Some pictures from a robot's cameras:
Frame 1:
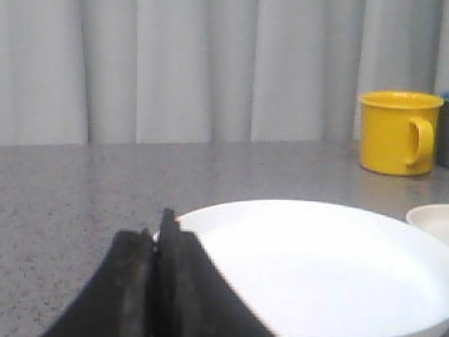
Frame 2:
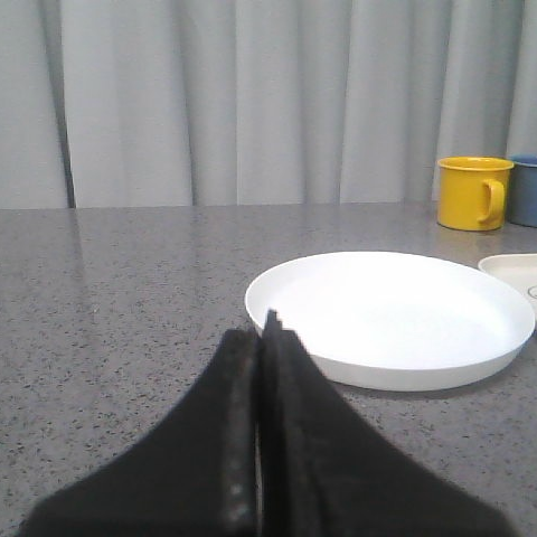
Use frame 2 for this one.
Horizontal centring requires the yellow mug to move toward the left.
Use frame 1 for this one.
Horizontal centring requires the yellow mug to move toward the left.
